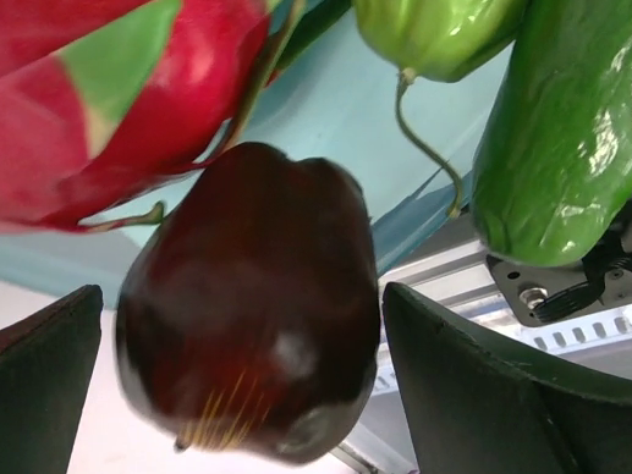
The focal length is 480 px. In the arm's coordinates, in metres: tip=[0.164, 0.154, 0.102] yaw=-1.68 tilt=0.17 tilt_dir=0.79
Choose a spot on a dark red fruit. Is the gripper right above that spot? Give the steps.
Dark red fruit: pixel (249, 310)
Going straight down, the gripper lands at: (266, 147)
Gap right in the image ~ 0.007 m (measured in the arm's xy plane; from this camera angle, the point appears left of the landing spot)
Gap up in the image ~ 0.036 m (measured in the arm's xy plane; from this camera angle, the point appears below the landing spot)
Image right, in the arm's axes = (cos(yaw), sin(yaw)) = (cos(-1.68), sin(-1.68)) = (-0.109, -0.994)
Image up, in the arm's axes = (-sin(yaw), cos(yaw)) = (0.994, -0.109)
Move = gap right * image right + gap up * image up = 0.007 * (-0.109, -0.994) + 0.036 * (0.994, -0.109) = (0.035, -0.011) m
Target = tip + move = (0.164, 0.154) + (0.035, -0.011) = (0.199, 0.143) m
Length of the move = sqrt(0.035**2 + (-0.011)**2) = 0.037 m
Lined up (within 0.02 m)? 0.037 >= 0.02, so no
